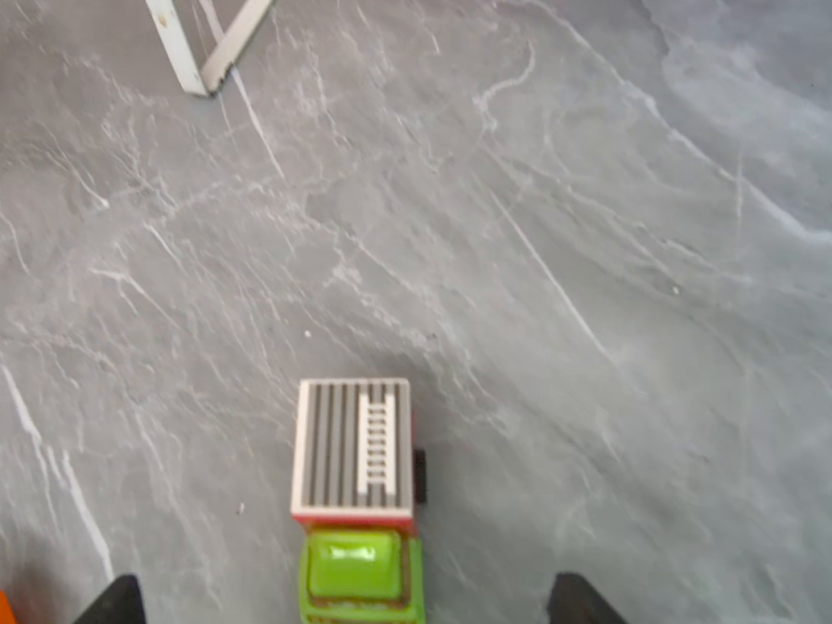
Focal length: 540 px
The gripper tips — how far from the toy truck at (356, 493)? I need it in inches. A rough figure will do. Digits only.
1

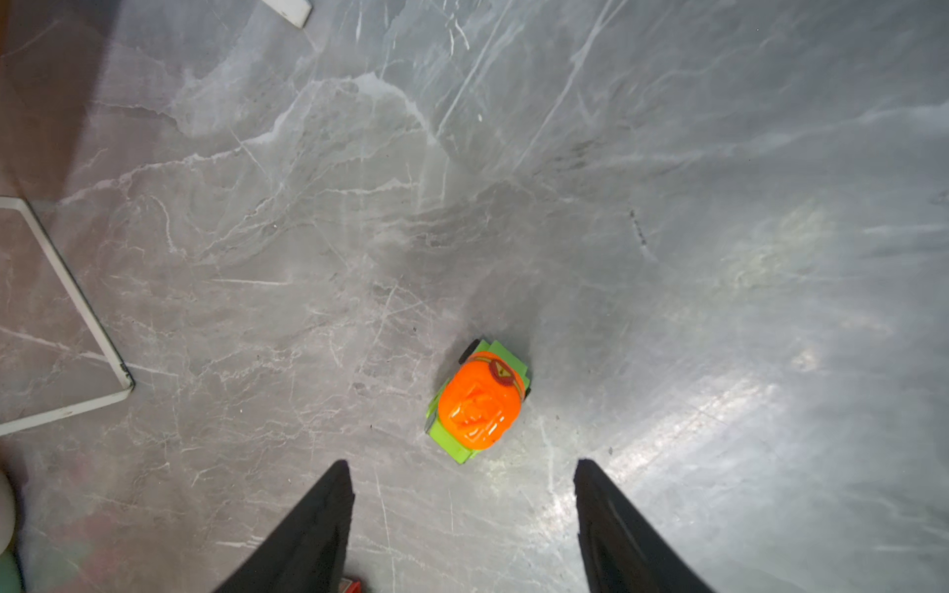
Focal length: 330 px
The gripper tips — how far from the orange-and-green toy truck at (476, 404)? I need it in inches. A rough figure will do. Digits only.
1

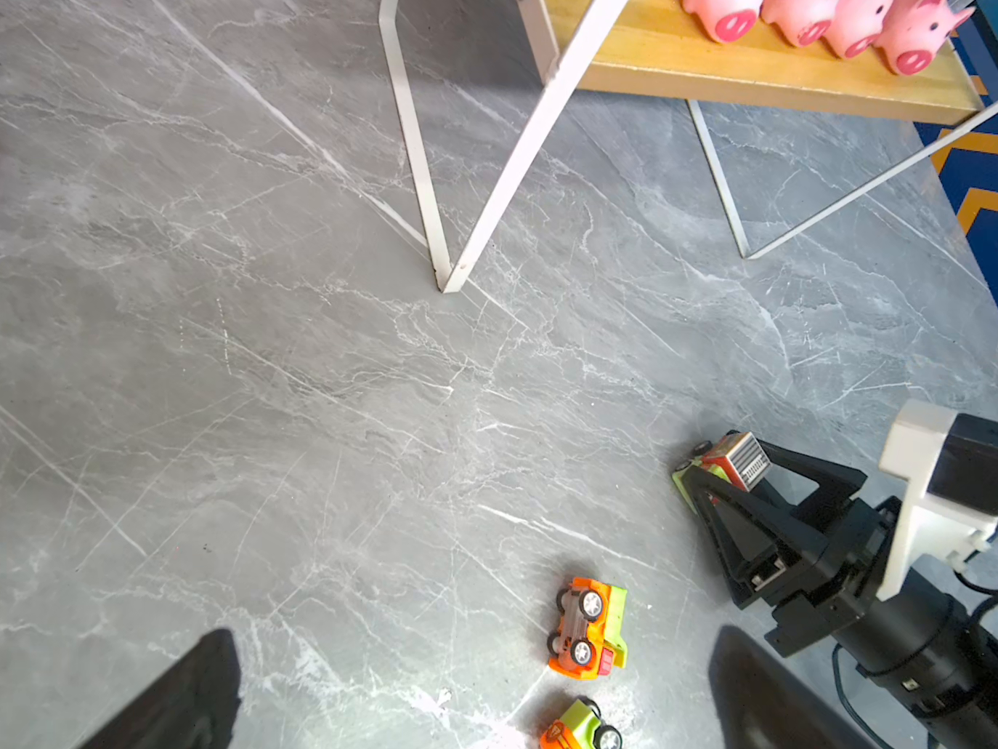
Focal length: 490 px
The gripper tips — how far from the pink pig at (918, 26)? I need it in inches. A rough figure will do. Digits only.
13

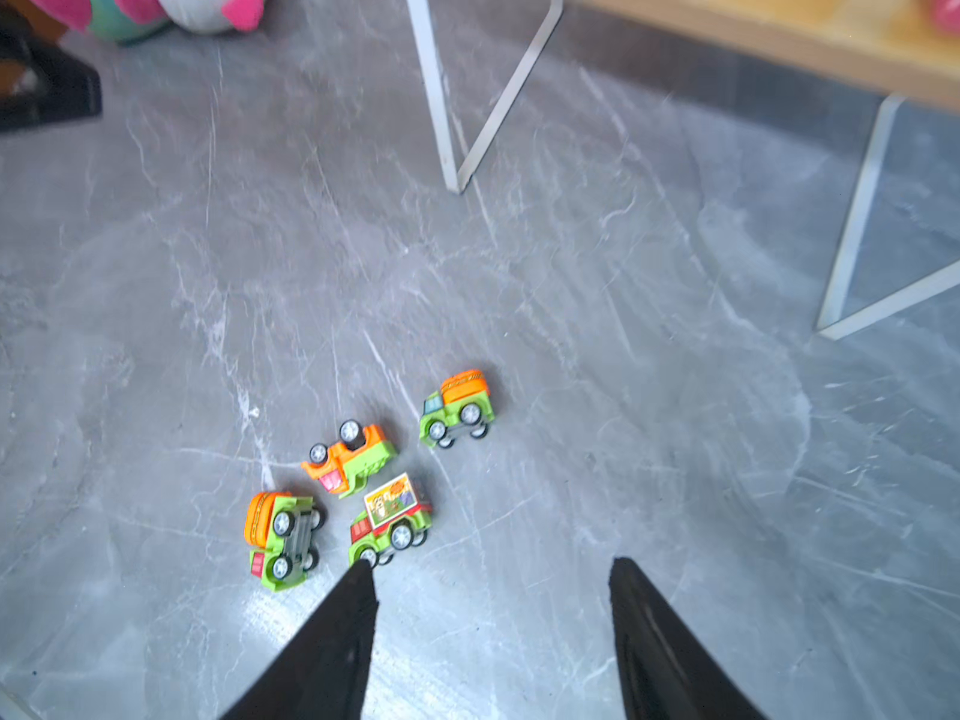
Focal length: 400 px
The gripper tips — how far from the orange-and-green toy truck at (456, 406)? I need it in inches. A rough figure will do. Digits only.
6

